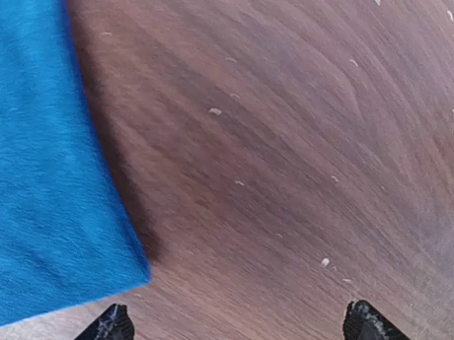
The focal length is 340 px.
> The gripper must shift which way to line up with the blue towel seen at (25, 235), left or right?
left
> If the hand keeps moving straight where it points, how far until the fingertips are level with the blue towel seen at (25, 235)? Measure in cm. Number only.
3.7
